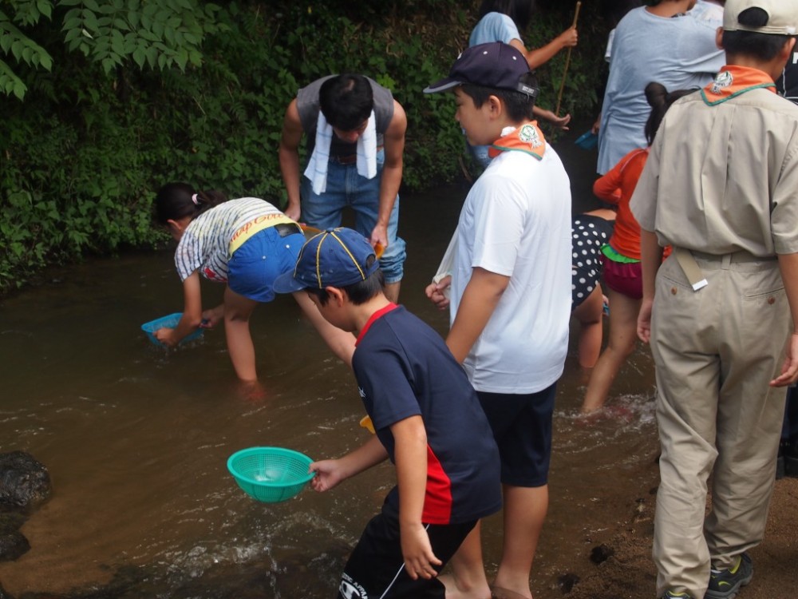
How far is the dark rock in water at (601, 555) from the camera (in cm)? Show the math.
Endpoints: (590, 560), (612, 547)
Actual span ≈ 10.0 cm
Span in pixels = √((612 - 590)² + (560 - 547)²) = 26 px
Focal length ≈ 890 px
Distance from the camera = focal length · actual span / span in pixels = 890 · 10.0 / 26 = 342.3 cm
